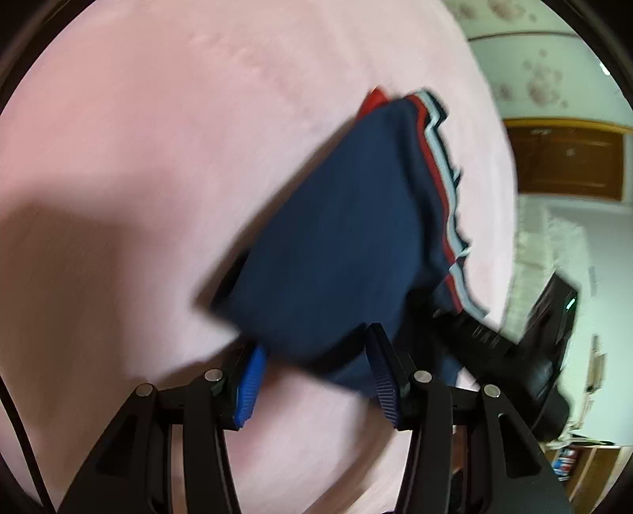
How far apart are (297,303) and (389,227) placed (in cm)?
7.5

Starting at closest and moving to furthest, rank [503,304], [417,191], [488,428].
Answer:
[488,428], [417,191], [503,304]

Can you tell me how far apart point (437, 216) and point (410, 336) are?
94mm

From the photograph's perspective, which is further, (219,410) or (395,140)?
(395,140)

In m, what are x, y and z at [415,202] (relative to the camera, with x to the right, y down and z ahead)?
(0.072, -0.046, 0.159)

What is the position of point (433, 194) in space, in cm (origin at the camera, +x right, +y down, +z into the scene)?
(8.7, -5.3, 15.9)

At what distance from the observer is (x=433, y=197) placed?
0.159m

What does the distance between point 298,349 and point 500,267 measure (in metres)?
0.505

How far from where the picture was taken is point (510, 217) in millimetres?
602

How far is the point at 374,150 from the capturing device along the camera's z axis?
0.133m

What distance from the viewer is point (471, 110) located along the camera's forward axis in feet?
0.987

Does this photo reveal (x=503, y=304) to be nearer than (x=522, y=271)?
Yes

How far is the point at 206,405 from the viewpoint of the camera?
2.47 inches

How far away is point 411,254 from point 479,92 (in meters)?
0.698

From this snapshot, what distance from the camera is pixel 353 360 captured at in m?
0.137

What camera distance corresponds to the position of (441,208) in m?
0.164

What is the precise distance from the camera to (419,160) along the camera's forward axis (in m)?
0.148

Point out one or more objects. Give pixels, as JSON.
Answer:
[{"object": "wooden cabinet", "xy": [570, 157]}]
